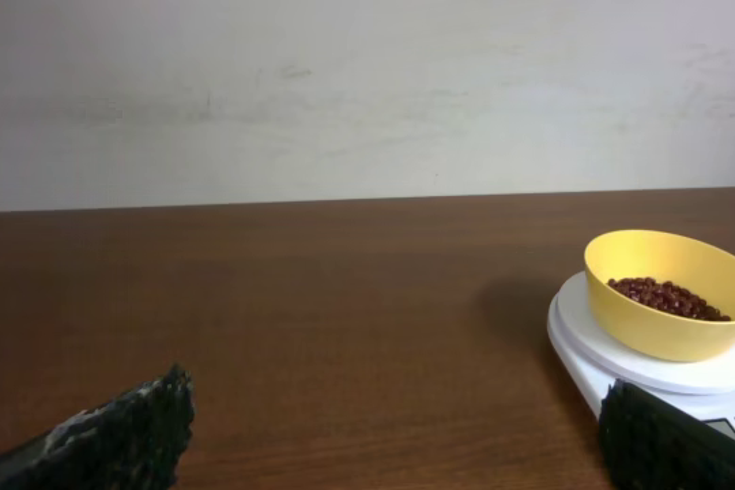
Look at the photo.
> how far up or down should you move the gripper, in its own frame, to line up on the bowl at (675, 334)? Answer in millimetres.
Down 99 mm.
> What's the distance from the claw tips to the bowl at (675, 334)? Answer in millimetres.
251 mm.
